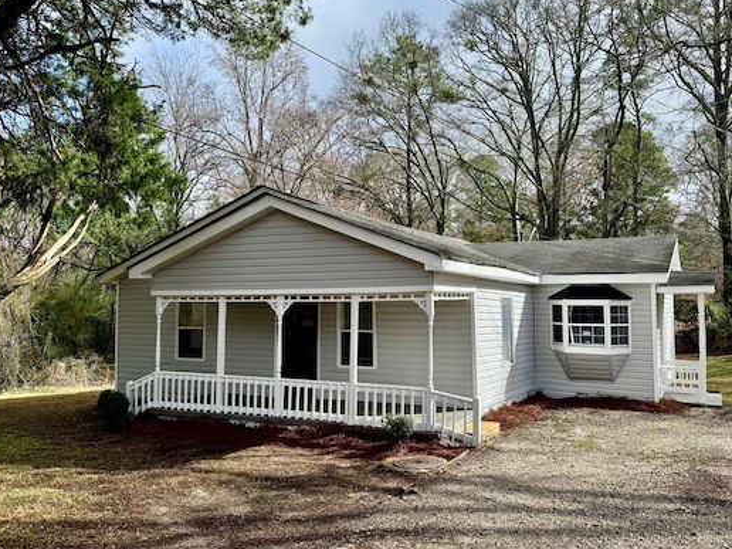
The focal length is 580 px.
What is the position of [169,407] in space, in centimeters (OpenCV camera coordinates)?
(-362, 246, 1105)

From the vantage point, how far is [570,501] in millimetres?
6035

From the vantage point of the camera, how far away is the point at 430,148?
92.1 ft

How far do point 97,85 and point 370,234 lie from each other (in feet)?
15.3

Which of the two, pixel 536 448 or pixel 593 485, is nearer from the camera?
pixel 593 485

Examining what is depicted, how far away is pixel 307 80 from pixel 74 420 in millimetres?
19430

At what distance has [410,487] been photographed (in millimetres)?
6653

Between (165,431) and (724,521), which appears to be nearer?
(724,521)

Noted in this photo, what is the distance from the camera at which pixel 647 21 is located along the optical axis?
21.4 feet

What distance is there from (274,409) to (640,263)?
8055 millimetres

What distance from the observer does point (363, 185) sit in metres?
27.5

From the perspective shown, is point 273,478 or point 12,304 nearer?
point 273,478

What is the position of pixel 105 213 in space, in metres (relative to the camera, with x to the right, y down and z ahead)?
(-4.62, -1.09, 10.57)

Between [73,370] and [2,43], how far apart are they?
13058 millimetres

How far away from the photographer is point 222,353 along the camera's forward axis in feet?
35.1

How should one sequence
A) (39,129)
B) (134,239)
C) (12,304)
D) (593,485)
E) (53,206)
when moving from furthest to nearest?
1. (134,239)
2. (12,304)
3. (53,206)
4. (39,129)
5. (593,485)

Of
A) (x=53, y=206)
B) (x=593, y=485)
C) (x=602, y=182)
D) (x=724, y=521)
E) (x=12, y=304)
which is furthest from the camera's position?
(x=602, y=182)

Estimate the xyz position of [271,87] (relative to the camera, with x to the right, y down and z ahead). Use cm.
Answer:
(-421, -841, 2610)

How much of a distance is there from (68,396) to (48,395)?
807 millimetres

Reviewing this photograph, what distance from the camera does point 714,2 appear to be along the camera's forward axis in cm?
636

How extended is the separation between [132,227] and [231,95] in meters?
16.3

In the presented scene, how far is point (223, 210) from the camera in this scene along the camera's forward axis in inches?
427

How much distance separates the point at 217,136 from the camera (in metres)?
25.7
